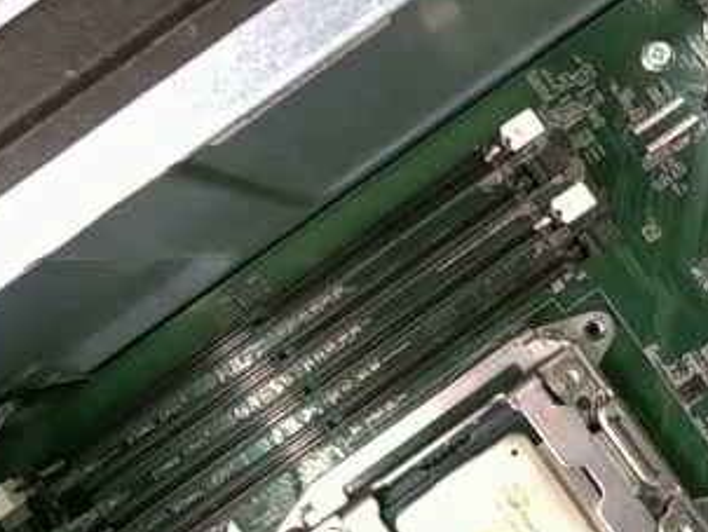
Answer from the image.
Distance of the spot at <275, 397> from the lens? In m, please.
0.234
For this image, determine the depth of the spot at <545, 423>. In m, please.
0.220
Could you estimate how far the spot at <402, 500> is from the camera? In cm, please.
22.6
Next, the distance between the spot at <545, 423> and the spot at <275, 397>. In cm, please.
6.6
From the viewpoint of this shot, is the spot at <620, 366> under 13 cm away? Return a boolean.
false
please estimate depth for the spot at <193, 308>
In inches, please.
9.4
